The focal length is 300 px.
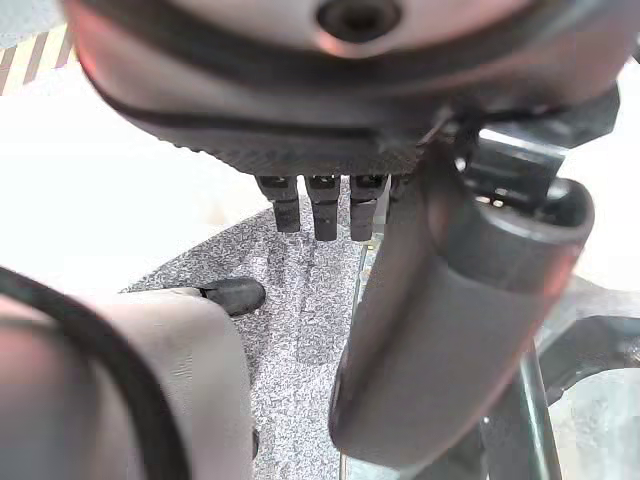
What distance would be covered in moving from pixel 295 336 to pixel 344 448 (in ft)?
1.683

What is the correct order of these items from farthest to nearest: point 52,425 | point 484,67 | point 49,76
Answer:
point 49,76 > point 52,425 > point 484,67

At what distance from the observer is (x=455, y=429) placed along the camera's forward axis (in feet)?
0.258

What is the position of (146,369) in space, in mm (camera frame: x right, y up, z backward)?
(-69, -43, -110)

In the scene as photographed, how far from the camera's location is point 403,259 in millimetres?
66

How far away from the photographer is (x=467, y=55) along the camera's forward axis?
0.046 meters

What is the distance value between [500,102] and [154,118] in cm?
6.5

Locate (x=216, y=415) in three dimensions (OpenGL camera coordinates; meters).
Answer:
(-0.056, -0.077, -0.143)

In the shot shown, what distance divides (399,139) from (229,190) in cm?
58.5

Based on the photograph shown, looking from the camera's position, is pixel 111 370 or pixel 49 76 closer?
pixel 111 370

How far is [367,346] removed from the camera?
0.256ft

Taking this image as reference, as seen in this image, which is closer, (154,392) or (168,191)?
(154,392)

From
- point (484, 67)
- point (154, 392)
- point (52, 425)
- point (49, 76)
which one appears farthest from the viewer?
point (49, 76)

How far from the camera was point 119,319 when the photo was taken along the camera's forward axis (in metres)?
0.114

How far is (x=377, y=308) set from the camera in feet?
0.244

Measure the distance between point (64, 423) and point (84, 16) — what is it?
0.097 m

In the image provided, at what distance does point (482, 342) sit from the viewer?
0.203 feet

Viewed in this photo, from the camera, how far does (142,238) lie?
21.22 inches

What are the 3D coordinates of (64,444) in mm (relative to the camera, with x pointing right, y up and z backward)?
(-72, -51, -79)

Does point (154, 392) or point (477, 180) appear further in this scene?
point (154, 392)

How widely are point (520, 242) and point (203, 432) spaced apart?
0.140 metres

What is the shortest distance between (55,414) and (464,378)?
106mm

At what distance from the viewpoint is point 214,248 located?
569 millimetres
